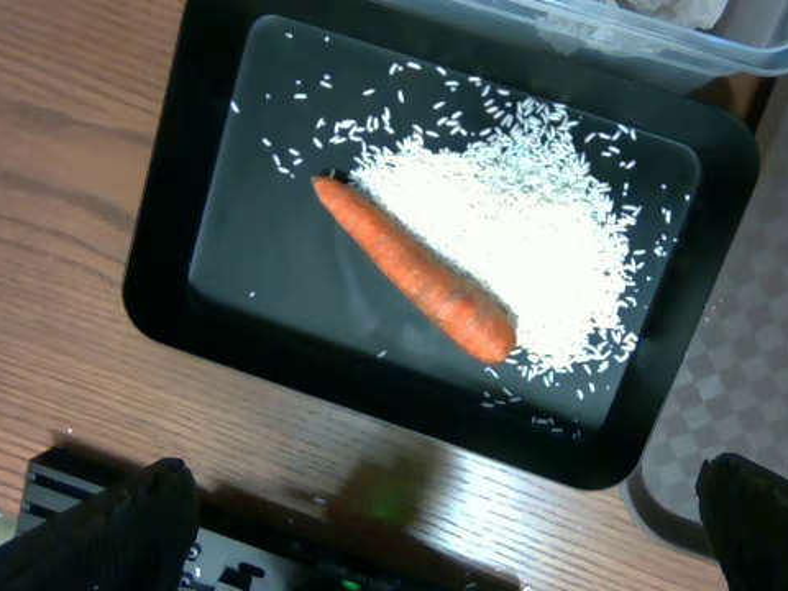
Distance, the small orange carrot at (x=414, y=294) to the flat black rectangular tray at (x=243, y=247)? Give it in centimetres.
10.4 centimeters

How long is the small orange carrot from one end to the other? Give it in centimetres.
13.4 centimeters

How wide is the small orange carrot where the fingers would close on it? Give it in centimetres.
2.7 centimeters

